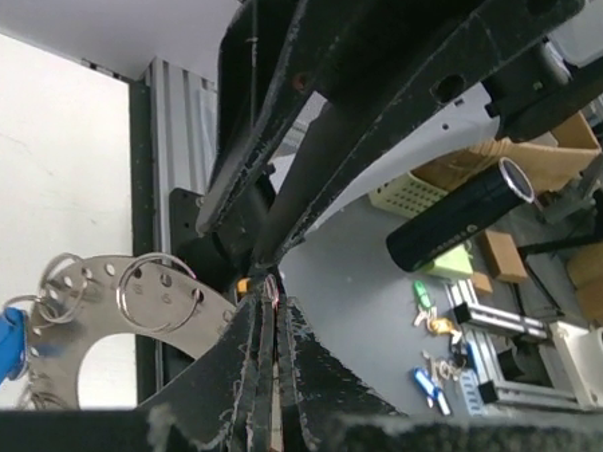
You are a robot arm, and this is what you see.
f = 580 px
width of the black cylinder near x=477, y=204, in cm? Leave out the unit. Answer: 6.5
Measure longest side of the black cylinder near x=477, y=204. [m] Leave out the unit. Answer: 0.217
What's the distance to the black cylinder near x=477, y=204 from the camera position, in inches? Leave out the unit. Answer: 30.8
